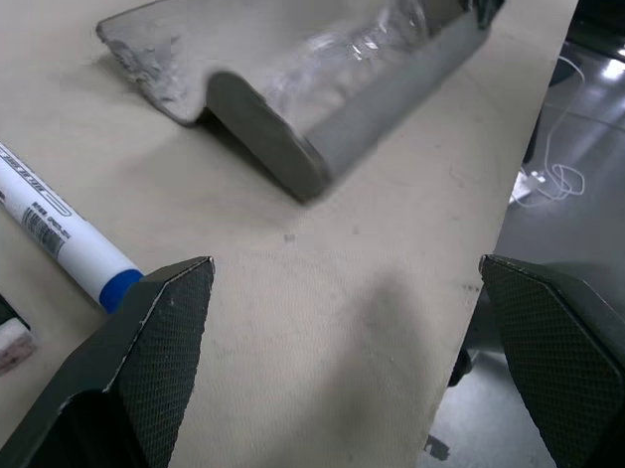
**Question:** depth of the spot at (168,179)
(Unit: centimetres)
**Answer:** Around 12.6 centimetres

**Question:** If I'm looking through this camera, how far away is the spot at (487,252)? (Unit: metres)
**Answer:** Around 0.132 metres

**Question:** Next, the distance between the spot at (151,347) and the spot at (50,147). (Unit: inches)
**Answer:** Around 3.7 inches

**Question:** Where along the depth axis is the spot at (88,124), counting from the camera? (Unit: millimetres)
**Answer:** Around 133 millimetres

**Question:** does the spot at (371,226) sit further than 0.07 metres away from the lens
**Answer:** Yes

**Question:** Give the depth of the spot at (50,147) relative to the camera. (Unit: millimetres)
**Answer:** Around 124 millimetres

